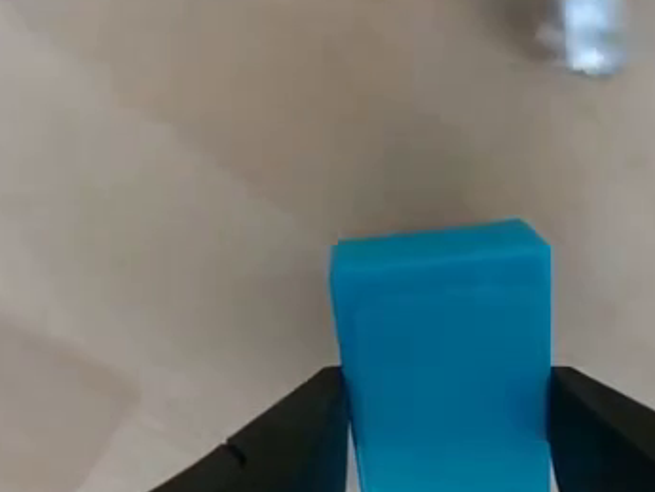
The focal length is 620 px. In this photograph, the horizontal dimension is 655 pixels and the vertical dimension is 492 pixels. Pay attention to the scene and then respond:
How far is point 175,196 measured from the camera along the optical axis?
0.113 meters

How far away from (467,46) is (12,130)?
78 mm

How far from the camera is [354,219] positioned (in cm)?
11.6

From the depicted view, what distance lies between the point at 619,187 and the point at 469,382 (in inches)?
2.01

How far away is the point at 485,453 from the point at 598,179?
0.185 ft

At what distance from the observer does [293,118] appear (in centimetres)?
11.0

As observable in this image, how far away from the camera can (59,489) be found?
0.129 m

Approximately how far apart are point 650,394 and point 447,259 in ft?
0.241

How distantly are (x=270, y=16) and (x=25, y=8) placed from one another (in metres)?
0.038

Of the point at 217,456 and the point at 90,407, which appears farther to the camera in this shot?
the point at 90,407

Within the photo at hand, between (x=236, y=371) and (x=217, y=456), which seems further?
(x=236, y=371)

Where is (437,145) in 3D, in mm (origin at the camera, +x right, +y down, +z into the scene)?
(20, -18, 112)

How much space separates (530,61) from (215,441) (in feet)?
0.316

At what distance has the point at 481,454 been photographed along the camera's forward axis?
103mm

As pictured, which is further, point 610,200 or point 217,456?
point 610,200

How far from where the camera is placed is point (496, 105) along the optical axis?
11.1 cm

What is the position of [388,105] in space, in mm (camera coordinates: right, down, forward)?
(11, -25, 110)

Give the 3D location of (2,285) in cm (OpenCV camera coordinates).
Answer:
(-5.8, 0.7, 11.6)

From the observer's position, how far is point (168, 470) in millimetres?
130

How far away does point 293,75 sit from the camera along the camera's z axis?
0.352 feet

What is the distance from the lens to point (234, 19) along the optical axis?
104 mm
